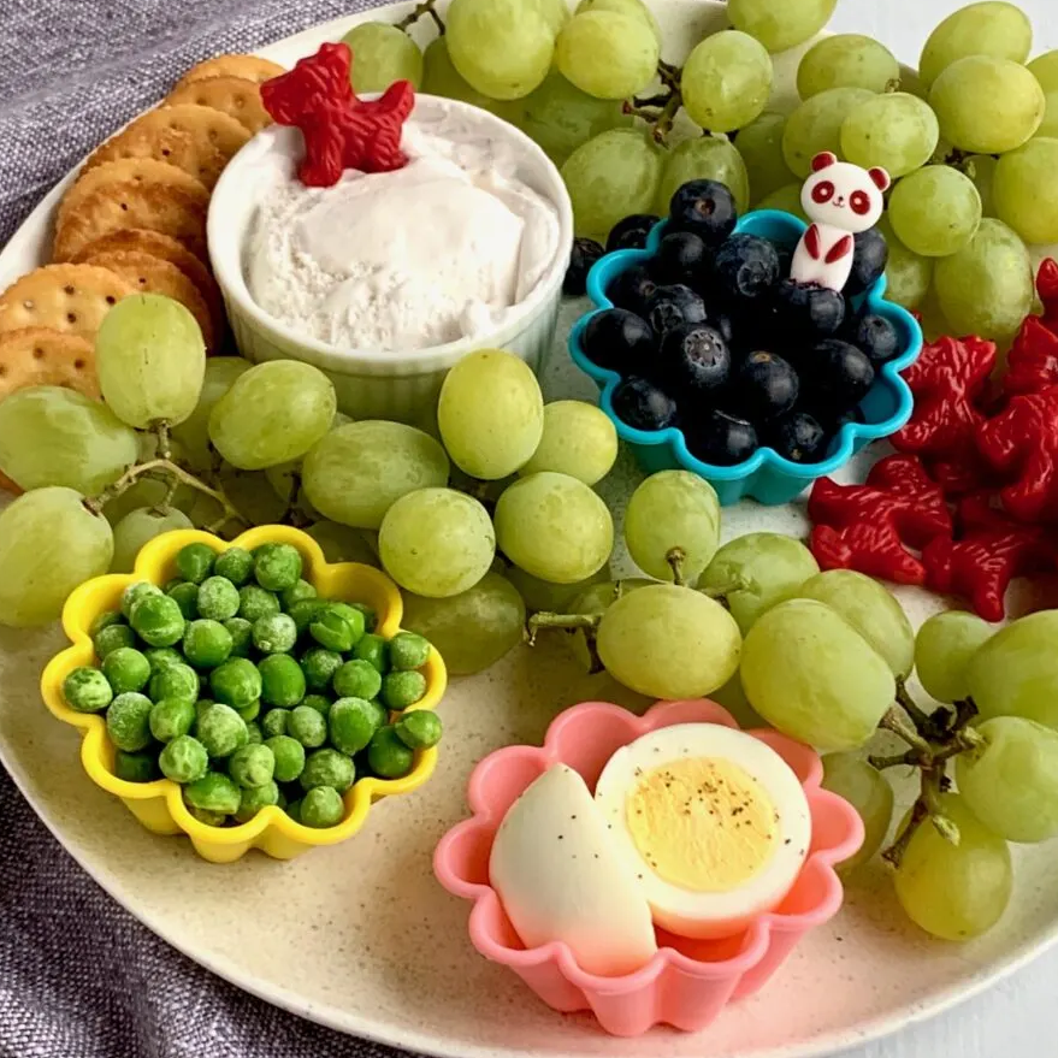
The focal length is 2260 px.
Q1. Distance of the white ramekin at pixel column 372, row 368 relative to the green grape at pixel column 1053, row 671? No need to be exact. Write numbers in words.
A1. Fourteen centimetres.

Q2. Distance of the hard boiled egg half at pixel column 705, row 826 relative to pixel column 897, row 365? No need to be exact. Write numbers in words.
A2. Twelve centimetres.

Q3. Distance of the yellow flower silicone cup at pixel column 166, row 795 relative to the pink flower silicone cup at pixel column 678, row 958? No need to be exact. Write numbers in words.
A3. Nine centimetres.

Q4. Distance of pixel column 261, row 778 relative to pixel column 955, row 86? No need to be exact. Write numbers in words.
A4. Twenty-one centimetres.

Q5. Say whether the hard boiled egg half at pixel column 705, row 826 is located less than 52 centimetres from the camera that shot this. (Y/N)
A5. Y.

